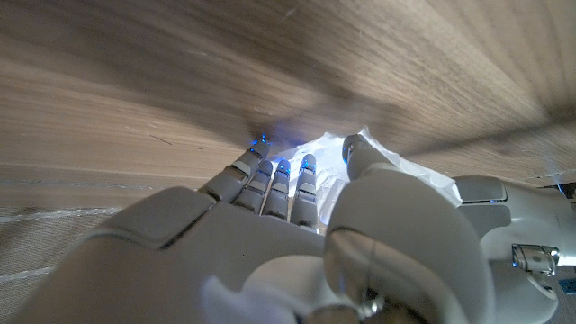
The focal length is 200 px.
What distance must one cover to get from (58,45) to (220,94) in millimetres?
56

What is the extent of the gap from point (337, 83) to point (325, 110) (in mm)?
19

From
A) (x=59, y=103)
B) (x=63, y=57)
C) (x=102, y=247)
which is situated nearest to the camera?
(x=102, y=247)

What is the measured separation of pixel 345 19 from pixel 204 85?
64 mm

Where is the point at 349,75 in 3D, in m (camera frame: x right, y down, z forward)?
(0.025, -0.038, 0.087)

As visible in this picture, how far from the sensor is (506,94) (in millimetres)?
99

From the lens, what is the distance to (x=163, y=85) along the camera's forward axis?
0.09 meters

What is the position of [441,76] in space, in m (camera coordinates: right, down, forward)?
(0.066, -0.037, 0.088)

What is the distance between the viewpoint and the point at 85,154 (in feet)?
0.48

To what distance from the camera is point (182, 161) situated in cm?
16.2

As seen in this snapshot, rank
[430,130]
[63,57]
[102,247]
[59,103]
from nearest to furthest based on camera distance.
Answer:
[102,247] < [63,57] < [59,103] < [430,130]

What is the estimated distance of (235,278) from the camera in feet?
0.18

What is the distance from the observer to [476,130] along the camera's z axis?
0.13m

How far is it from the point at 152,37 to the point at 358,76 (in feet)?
0.27

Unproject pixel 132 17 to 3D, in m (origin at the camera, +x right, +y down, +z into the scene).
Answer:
(-0.052, -0.046, 0.066)

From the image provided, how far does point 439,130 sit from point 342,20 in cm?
10.2

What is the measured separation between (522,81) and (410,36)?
0.07 m

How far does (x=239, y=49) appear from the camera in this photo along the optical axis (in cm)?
7.6

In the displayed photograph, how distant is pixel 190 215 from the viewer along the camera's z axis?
66 mm

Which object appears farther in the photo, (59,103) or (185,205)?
(59,103)

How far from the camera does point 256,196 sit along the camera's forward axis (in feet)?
0.34

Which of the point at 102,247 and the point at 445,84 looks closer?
the point at 102,247

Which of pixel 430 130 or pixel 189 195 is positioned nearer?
pixel 189 195
